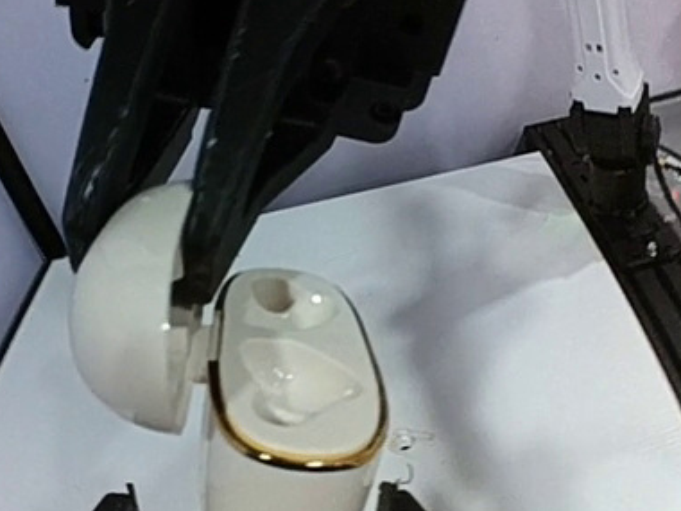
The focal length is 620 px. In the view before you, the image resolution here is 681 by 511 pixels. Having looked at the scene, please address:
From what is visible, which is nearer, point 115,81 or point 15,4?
point 115,81

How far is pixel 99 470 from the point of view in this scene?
1.731 feet

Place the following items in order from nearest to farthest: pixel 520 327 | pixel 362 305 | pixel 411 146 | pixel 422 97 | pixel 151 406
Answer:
pixel 151 406 < pixel 422 97 < pixel 520 327 < pixel 362 305 < pixel 411 146

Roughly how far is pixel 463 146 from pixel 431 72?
70.6cm

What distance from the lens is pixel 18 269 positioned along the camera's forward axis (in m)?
0.804

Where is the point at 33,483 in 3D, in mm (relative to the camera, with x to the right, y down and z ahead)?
(-292, 233, 525)

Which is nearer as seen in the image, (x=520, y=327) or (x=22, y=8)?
(x=520, y=327)

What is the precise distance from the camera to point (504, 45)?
74.9 cm

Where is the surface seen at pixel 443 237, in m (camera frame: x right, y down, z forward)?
(0.115, -0.019, 0.681)

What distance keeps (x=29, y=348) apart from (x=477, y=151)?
650 millimetres

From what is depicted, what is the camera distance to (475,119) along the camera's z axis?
810 millimetres

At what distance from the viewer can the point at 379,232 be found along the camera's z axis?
720 mm

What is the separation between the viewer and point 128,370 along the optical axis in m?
0.072

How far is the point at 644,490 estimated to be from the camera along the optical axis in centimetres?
39.8

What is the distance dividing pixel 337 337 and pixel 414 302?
0.535 metres

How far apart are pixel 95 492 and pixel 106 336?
1.703ft

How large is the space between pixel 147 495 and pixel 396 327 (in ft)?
0.916

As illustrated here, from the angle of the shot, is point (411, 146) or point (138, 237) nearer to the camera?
point (138, 237)

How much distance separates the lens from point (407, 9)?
13.7 centimetres

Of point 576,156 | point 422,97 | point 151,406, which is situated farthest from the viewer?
point 576,156

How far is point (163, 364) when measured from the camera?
0.074 m

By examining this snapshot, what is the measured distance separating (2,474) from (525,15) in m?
0.810

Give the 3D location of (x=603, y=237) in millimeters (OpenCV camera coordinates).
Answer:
(276, -14, 608)
